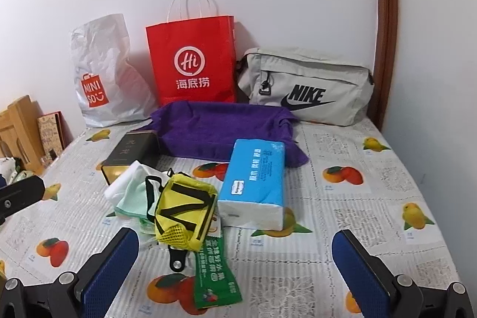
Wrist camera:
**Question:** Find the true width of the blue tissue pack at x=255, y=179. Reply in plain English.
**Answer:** My estimate is 8.8cm.

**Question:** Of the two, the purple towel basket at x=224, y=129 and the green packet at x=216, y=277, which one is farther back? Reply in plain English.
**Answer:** My answer is the purple towel basket.

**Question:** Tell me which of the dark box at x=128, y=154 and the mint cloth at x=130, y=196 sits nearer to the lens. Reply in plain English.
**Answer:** Going with the mint cloth.

